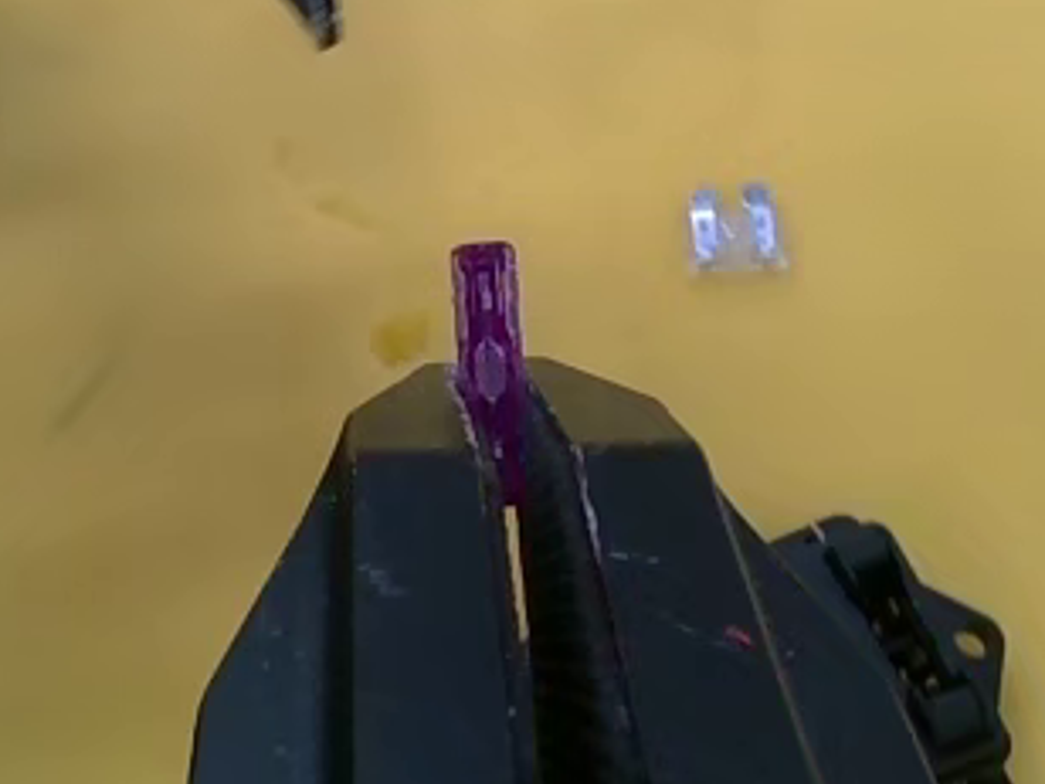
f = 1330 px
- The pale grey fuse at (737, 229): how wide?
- 1.7 cm
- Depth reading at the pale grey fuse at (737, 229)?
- 25.6 cm
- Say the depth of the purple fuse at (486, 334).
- 10.0 cm
